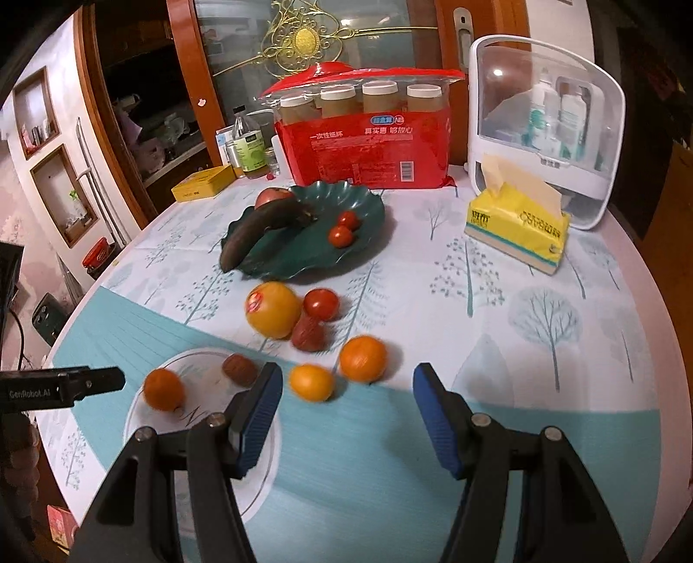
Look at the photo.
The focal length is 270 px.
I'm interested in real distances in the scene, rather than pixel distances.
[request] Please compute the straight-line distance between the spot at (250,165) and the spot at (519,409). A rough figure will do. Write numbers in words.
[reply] Six hundred ninety-eight millimetres.
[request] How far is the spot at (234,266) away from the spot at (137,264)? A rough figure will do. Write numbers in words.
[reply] Three hundred thirty-four millimetres.
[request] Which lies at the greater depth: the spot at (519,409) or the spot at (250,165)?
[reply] The spot at (250,165).
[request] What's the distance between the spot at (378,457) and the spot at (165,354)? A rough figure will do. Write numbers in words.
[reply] Two hundred seventy millimetres.
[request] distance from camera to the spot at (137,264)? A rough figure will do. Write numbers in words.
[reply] Four hundred thirty millimetres.
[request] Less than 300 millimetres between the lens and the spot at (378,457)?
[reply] Yes.
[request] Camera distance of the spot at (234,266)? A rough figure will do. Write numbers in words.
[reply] Three hundred three millimetres.
